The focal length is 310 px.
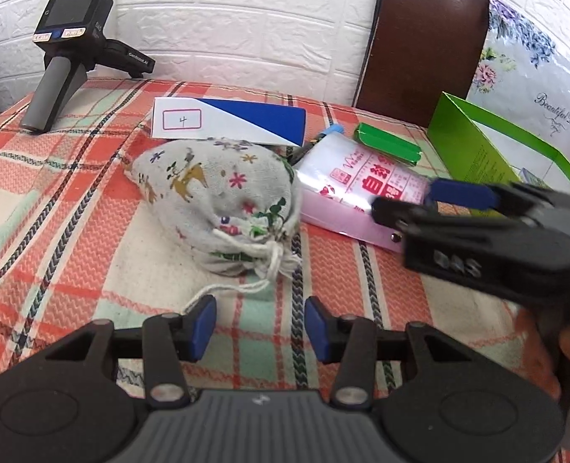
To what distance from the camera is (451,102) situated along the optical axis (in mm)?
322

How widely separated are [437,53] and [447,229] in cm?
36.4

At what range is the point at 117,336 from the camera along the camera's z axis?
0.09 m

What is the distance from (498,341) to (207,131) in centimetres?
25.8

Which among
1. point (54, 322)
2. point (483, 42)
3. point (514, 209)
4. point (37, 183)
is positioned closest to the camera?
point (54, 322)

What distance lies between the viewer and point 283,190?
16.3cm

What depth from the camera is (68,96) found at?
0.28 m

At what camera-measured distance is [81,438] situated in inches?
1.53

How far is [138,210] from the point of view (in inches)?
7.59

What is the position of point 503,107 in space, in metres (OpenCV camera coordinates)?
(0.368, -0.203, 0.396)

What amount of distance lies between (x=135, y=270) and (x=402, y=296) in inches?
6.50

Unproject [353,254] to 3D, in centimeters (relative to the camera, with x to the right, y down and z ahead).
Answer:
(4.6, 1.5, 20.8)

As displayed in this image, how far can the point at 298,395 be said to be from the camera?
6.1 centimetres

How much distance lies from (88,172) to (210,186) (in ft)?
0.44

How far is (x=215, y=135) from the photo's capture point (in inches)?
8.49

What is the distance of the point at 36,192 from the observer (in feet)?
0.62

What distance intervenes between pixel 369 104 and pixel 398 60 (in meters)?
0.08

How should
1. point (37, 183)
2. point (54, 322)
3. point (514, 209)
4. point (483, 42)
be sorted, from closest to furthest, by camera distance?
point (54, 322), point (514, 209), point (37, 183), point (483, 42)

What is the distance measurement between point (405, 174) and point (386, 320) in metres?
0.12

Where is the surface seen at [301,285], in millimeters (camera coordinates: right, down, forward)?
(10, 32, 182)

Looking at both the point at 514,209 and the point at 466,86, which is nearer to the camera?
the point at 514,209

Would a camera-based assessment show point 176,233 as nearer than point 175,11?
Yes

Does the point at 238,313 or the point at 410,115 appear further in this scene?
the point at 410,115
